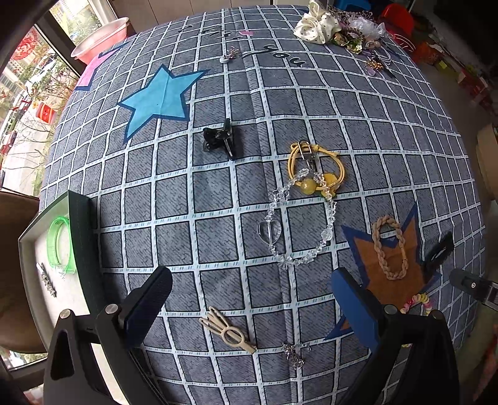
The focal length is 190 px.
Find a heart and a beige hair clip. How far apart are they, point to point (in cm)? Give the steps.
Heart: pixel (263, 232), depth ≈ 15.7 cm
Beige hair clip: pixel (228, 333), depth ≈ 14.3 cm
Offset across the image ≈ 9.3 cm
Depth offset = 15.7 − 14.3 = 1.4 cm
Straight-line distance = √(offset across the image² + depth offset²) = √(9.3² + 1.4²) = 9.4 cm
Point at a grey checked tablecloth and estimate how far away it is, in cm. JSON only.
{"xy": [211, 199], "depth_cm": 16.5}
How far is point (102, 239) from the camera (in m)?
0.162
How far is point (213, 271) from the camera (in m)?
0.153
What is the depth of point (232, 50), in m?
0.198
